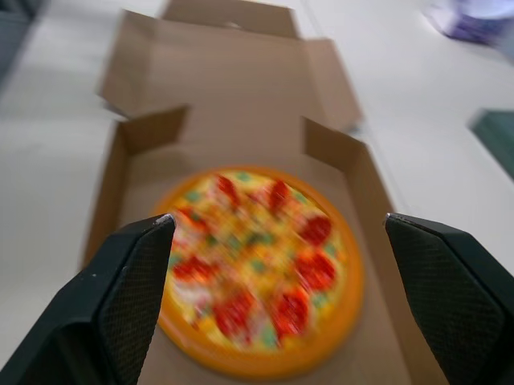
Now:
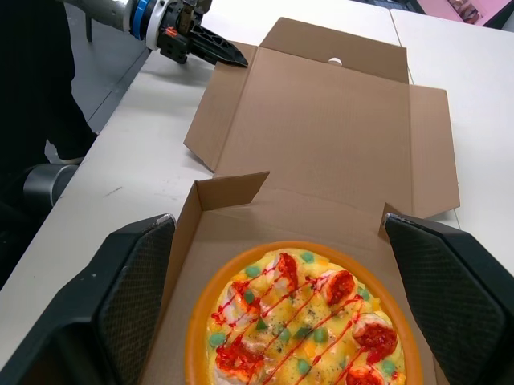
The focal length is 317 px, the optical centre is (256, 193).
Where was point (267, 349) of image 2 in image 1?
[222, 258]
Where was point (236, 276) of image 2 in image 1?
[178, 203]
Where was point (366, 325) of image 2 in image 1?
[308, 220]
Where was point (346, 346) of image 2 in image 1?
[292, 241]
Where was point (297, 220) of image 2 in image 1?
[227, 151]
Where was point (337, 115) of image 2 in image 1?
[247, 55]
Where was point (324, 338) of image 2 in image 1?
[272, 240]
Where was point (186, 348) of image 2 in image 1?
hidden
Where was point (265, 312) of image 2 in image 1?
[213, 229]
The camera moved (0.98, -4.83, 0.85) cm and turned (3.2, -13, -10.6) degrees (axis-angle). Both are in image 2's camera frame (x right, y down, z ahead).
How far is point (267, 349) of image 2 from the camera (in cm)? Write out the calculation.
Match in image 1: (222, 258)
Lens distortion: small
Corrected for the turn = (222, 258) rotated by (-3.2, 13, 10.6) degrees = (281, 276)
Disparity in y = 276 - 349 = -73 px
Pixels from centre = 276 - 193 = 83 px
Depth = (focal length · move down - pixels from centre · move ahead) / disparity = (317 · (-4.83) - 83 · 0.85) / (-73) = (-1531.11 - 70.55) / (-73) = -1601.66 / (-73) = 21.9 cm
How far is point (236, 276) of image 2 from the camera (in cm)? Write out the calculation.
Match in image 1: (178, 203)
Lens distortion: small
Corrected for the turn = (178, 203) rotated by (-3.2, 13, 10.6) degrees = (249, 213)
Disparity in y = 213 - 276 = -63 px
Pixels from centre = 213 - 193 = 20 px
Depth = (focal length · move down - pixels from centre · move ahead) / disparity = (317 · (-4.83) - 20 · 0.85) / (-63) = (-1531.11 - 17) / (-63) = -1548.11 / (-63) = 24.6 cm
